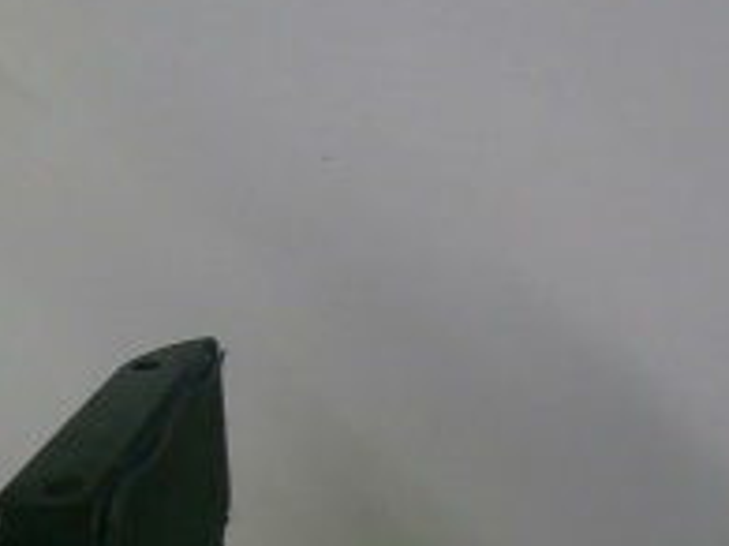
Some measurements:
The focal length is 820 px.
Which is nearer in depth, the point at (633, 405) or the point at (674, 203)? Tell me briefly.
The point at (633, 405), I think.
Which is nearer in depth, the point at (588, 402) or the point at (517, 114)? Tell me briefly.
The point at (588, 402), I think.
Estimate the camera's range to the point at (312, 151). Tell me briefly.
Approximately 0.182 m.
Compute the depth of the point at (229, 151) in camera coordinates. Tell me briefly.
Somewhere near 0.179 m.
